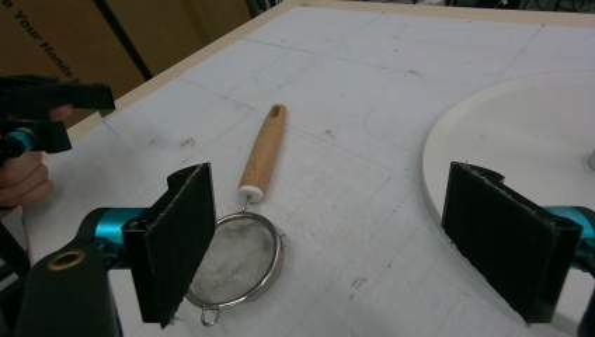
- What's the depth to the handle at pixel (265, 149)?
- about 10.6 inches
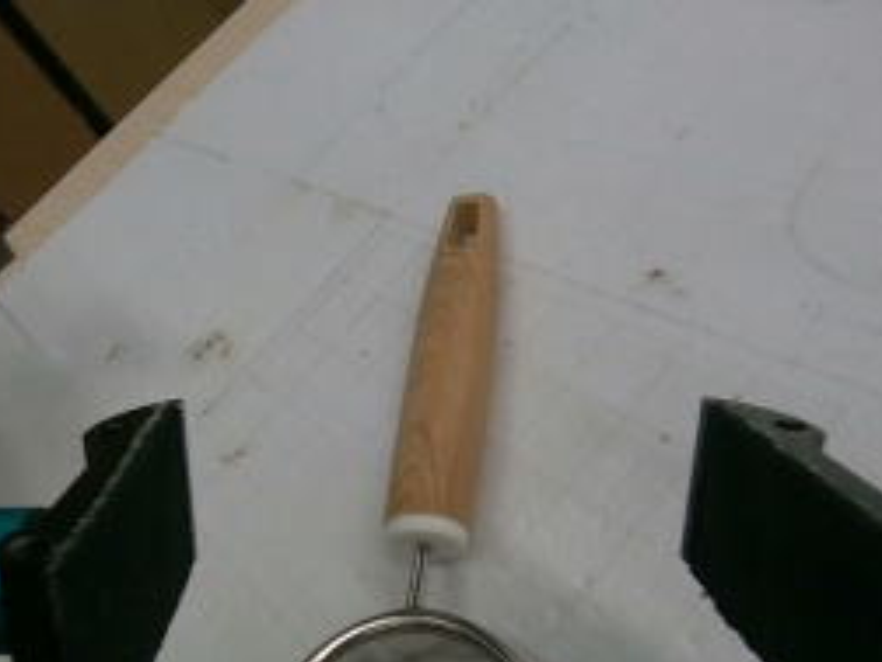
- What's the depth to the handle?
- about 7.9 inches
